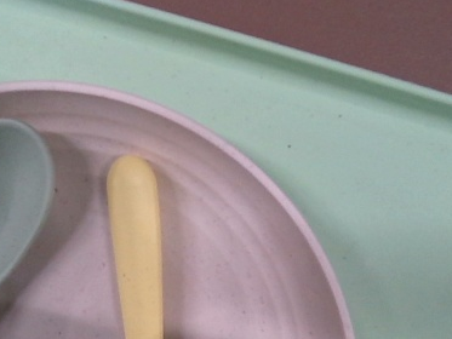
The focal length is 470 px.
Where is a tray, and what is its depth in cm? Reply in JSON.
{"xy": [427, 190], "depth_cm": 16.5}
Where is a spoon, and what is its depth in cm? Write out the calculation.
Location: (131, 182)
Opposite edges: (123, 327), (163, 323)
Span in the image = √((163 - 123)² + (327 - 323)²) = 40 px
Physical span ≈ 1.4 cm
Distance from the camera = focal length × physical span / span in the image = 470 × 1.4 / 40 = 16.4 cm
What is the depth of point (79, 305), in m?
0.170
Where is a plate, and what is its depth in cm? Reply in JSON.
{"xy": [255, 305], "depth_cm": 16.7}
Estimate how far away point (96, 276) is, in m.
0.170
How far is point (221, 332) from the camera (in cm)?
16.8
